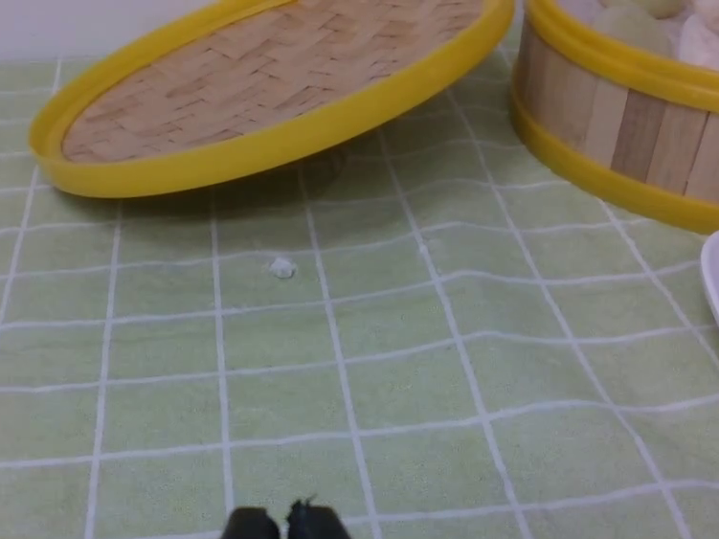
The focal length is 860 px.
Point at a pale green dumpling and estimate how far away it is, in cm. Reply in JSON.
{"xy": [623, 27], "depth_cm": 43.0}
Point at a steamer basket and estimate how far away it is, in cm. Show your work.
Position in the image: (712, 149)
Edge pixels: (666, 222), (710, 70)
Size in the image = sqrt((710 - 666)^2 + (222 - 70)^2) = 158 px
Actual size ≈ 7.0 cm
Distance from the camera = focal length * actual size / size in the image = 860 * 7.0 / 158 = 38.1 cm
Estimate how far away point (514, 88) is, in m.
0.478
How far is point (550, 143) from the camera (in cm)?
44.1
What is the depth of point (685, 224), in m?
0.399
